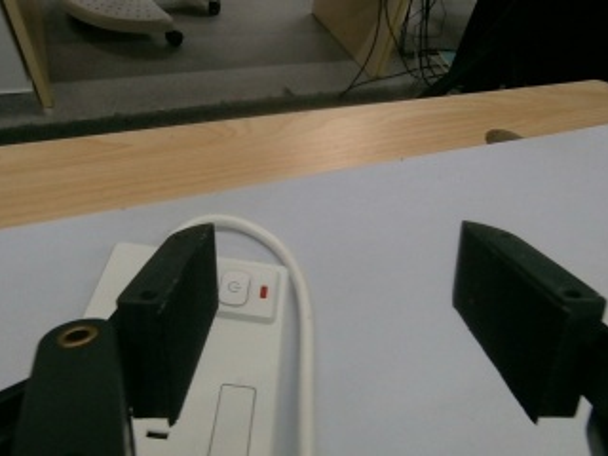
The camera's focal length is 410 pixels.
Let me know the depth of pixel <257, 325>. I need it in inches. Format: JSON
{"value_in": 7.2}
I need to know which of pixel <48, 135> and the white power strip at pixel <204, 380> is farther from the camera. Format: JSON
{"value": "pixel <48, 135>"}
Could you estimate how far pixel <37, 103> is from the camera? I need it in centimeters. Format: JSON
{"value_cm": 120.7}
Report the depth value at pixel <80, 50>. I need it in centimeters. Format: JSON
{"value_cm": 143.4}
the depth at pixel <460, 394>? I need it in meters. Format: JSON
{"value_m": 0.206}
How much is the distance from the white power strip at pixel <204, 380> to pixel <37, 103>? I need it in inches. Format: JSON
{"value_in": 53.7}
